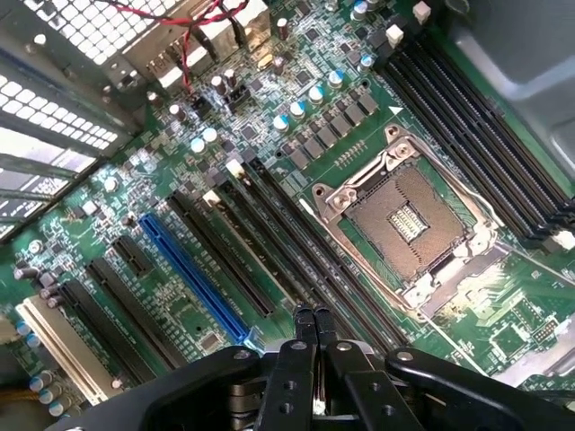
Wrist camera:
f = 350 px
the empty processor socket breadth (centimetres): 5.8
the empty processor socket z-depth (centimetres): 20.9
